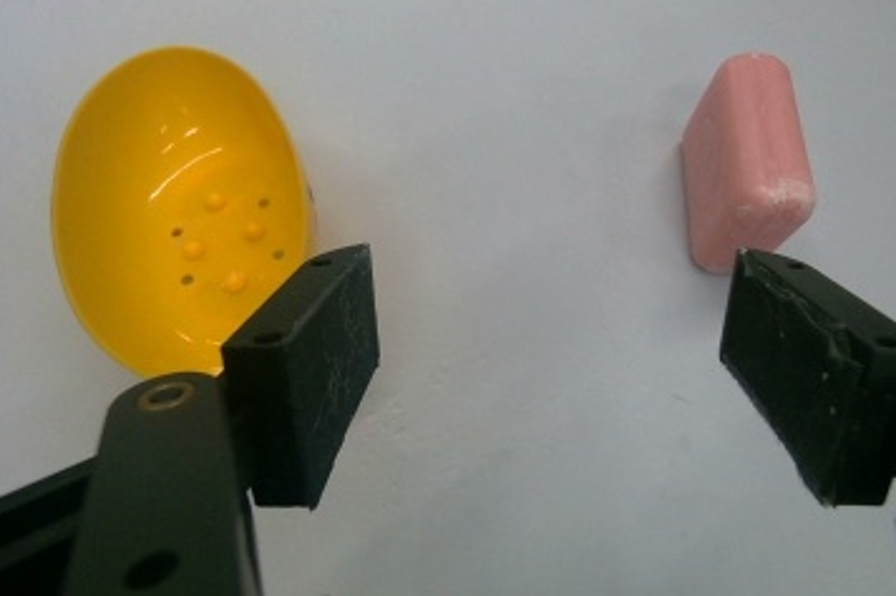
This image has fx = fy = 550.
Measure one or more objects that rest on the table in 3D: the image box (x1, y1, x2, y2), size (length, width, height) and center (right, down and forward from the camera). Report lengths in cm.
pink soap bar: [682, 53, 815, 274]; [7.8, 3.0, 5.4]; [11.6, -5.1, 21.1] cm

